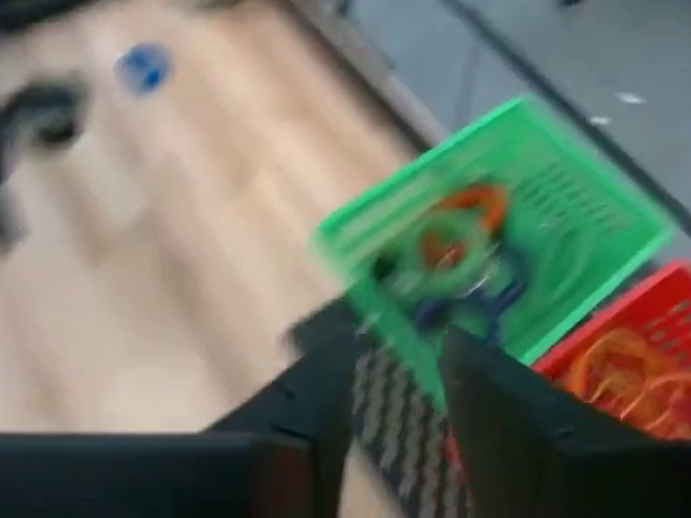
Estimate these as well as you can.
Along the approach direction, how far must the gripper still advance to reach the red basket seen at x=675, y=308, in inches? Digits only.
4.7
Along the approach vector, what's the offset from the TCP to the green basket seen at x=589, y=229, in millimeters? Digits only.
164
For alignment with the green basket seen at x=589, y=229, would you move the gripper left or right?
right
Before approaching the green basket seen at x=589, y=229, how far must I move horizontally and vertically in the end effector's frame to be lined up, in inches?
right: 4.7, down: 0.8
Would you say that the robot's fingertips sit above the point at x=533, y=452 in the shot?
yes
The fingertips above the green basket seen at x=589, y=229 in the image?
no
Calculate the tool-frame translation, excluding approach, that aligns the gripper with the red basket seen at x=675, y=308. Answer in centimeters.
right: 15.1, down: 5.1
